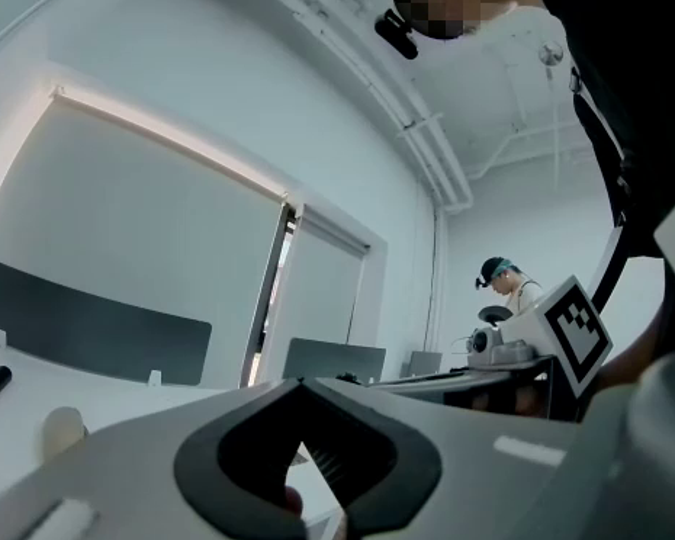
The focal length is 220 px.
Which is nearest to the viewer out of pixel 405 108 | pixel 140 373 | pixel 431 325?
pixel 140 373

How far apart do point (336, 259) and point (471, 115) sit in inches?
81.99

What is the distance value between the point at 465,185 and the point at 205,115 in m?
2.497

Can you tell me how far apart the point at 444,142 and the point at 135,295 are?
2421mm

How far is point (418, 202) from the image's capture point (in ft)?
7.439

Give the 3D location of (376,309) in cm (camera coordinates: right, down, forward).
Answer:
(28.1, 28.2, 155.6)

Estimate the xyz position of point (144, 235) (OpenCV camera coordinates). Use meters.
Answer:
(-0.737, -0.140, 0.650)

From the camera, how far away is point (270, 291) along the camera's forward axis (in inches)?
45.00

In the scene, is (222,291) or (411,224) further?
(411,224)

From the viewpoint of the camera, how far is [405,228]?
1953 millimetres

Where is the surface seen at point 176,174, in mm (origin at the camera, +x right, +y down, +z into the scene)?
(-672, -419, 744)

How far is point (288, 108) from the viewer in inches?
41.02

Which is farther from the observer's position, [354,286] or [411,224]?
[411,224]

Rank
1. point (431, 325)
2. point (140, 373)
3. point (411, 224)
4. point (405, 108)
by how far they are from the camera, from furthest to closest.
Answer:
point (431, 325), point (411, 224), point (405, 108), point (140, 373)

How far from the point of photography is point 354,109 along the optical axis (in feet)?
5.034

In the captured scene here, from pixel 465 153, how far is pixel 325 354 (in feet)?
9.035

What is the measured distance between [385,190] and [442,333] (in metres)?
1.704

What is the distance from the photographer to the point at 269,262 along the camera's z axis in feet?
3.664

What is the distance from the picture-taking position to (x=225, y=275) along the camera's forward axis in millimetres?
901

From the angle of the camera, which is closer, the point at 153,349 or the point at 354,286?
the point at 153,349

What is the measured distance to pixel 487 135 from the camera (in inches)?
80.68

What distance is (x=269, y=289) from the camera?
3.713 ft

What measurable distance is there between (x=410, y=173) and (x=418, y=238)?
676mm
